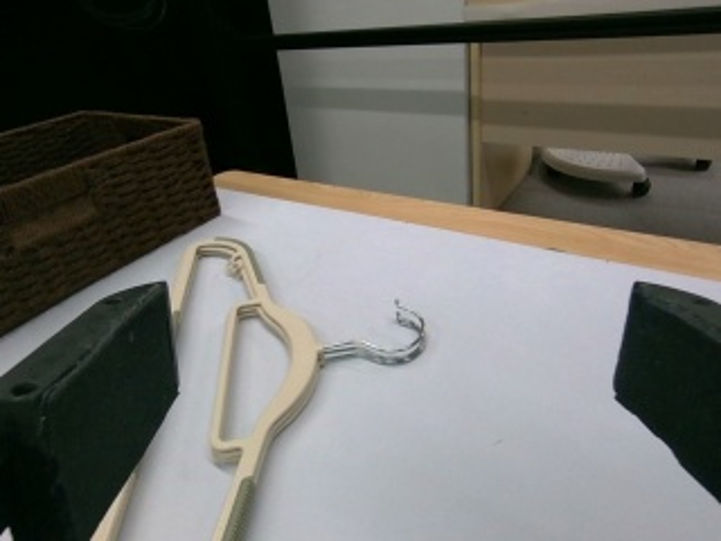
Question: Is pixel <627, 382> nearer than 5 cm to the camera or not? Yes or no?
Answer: no

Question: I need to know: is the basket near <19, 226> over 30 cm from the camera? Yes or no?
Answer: yes

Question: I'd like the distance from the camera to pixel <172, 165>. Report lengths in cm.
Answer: 53.9

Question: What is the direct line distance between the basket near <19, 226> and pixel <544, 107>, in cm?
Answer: 136.1

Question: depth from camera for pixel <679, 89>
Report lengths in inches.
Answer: 47.6

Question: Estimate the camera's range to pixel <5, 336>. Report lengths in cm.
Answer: 43.4

